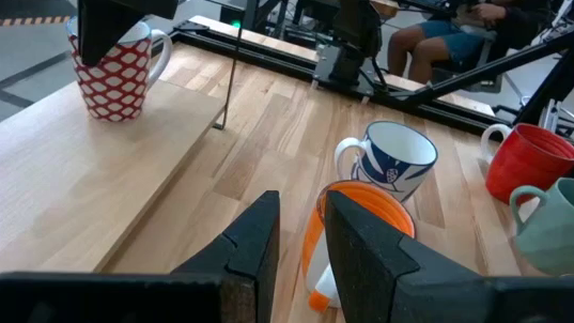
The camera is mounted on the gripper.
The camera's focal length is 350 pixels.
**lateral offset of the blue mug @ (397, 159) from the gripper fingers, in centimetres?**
Right: 12.0 centimetres.

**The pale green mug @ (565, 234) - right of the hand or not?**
Yes.

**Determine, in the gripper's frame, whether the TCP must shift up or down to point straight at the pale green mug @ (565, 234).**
Down.

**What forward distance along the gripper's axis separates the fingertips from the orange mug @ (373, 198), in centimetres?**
19.5 centimetres.

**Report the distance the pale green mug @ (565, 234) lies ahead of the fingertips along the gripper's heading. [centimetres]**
24.3 centimetres.

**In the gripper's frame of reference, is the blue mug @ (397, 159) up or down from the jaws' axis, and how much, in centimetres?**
Down: 8.4 centimetres.

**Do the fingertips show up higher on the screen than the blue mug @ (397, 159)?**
No.

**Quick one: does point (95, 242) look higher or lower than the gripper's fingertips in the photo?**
Lower.

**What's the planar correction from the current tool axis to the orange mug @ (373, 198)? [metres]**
Right: 0.082 metres / down: 0.102 metres.

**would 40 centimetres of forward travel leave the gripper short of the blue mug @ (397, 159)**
No.

